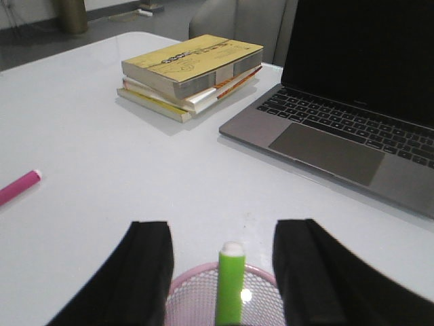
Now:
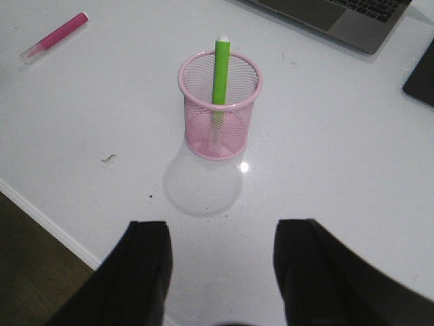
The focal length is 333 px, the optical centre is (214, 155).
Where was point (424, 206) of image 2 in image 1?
out of view
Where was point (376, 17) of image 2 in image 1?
[427, 164]
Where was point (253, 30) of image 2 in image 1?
[267, 184]
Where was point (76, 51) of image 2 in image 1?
[13, 227]
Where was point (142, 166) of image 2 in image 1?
out of view
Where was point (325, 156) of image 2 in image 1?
out of view
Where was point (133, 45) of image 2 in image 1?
[100, 214]
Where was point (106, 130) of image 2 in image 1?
out of view
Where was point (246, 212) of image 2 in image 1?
out of view
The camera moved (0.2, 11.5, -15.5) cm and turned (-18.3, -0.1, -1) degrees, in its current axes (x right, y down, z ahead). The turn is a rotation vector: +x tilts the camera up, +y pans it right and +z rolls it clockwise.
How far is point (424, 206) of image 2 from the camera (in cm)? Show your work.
Match in image 1: out of view, so can't triangulate
Estimated depth ≈ 38.7 cm
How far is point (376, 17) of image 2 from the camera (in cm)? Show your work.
Match in image 1: (427, 164)
Lens distortion: small
Without the rotation = (427, 164) rotated by (18.3, 0.1, 1) degrees = (438, 59)
Parallax in x = 438 - 376 = 62 px
Pixels from centre = 438 - 214 = 224 px
Depth = (focal length · move right - pixels from centre · move ahead) / parallax = (333 · 0.2 - 224 · (-15.5)) / 62 = (66.6 - (-3472)) / 62 = 3538.6 / 62 = 57.1 cm
